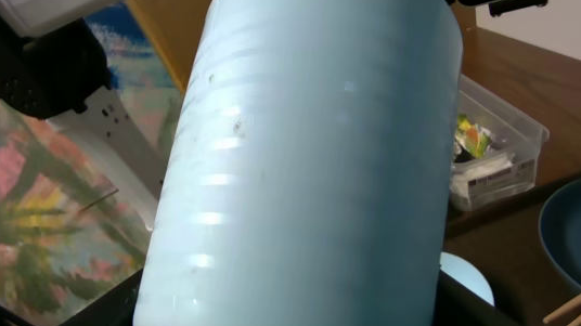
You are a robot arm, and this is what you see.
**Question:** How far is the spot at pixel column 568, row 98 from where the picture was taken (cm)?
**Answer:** 62.7

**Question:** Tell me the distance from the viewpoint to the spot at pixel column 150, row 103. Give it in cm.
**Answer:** 97.9

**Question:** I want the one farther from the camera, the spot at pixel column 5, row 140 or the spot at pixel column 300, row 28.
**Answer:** spot at pixel column 5, row 140

